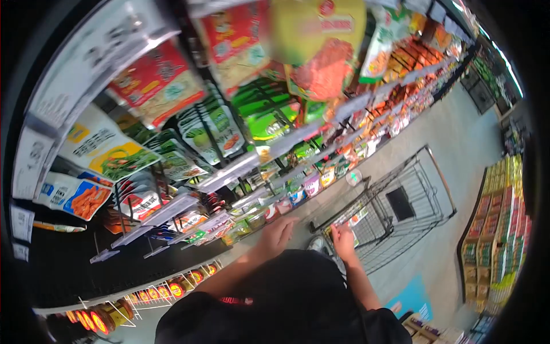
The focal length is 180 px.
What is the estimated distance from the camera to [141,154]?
0.187m

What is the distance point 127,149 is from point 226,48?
0.544 feet

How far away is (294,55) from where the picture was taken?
0.197 metres

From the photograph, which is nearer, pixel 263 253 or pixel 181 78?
pixel 181 78

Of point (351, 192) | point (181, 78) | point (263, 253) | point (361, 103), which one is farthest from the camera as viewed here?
point (351, 192)

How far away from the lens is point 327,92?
0.827ft

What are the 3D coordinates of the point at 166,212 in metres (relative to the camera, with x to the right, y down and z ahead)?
(-0.160, 0.057, 0.241)

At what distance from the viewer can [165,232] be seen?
51.2cm

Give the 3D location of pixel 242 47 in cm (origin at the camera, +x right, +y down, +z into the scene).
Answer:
(-2.8, -14.3, 15.7)

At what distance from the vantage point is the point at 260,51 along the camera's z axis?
17.8cm

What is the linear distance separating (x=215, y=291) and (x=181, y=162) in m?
0.331

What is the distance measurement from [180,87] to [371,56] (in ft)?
0.909

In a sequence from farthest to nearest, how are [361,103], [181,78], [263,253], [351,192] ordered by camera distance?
[351,192] → [263,253] → [361,103] → [181,78]

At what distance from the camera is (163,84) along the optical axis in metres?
0.149

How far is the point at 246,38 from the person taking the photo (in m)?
0.150

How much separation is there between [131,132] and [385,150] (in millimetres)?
1939

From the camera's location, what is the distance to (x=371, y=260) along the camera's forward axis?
79.4cm

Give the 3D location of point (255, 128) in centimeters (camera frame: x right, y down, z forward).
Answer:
(-2.4, -9.1, 32.5)

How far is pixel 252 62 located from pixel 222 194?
2.512 feet

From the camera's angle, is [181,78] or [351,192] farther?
[351,192]

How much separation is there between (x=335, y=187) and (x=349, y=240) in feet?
3.489

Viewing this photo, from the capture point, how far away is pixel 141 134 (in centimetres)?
21.6

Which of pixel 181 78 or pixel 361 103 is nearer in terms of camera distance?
pixel 181 78
